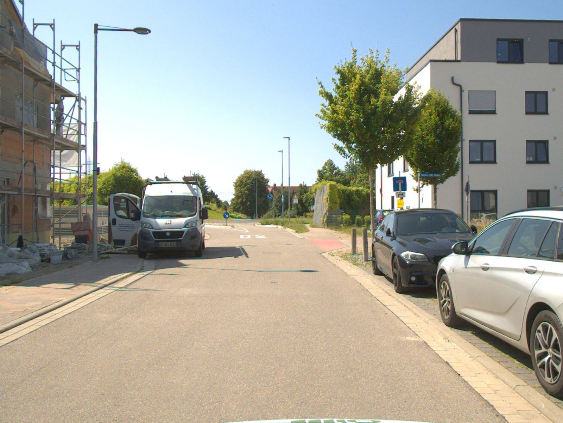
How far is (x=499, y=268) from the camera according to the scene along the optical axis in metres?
5.69

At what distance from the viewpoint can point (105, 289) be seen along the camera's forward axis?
1103 cm

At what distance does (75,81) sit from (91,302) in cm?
1678

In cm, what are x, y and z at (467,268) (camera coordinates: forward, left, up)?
(660, -219, -64)

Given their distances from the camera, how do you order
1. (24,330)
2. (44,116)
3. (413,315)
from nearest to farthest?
(24,330) < (413,315) < (44,116)

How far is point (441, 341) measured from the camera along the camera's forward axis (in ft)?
21.5

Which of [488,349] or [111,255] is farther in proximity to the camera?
[111,255]

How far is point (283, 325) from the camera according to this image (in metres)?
7.43

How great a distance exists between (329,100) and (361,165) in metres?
2.19

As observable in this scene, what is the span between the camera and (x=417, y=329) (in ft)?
24.1

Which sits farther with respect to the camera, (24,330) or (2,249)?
(2,249)

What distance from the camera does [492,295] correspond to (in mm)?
5865

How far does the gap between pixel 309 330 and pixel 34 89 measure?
58.7 feet

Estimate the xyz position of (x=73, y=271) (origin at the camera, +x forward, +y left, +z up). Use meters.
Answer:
(13.67, 4.93, -1.35)

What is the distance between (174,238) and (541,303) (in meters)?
14.5

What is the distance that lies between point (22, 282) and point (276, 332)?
6.68 m

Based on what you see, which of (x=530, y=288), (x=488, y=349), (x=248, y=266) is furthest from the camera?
(x=248, y=266)

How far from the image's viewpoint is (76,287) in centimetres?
1102

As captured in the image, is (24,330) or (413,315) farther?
(413,315)

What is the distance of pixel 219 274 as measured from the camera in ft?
44.5

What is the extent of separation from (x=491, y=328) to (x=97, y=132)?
13.2 metres

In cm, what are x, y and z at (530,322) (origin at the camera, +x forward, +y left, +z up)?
(492, -219, -93)

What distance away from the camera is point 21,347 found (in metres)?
6.50
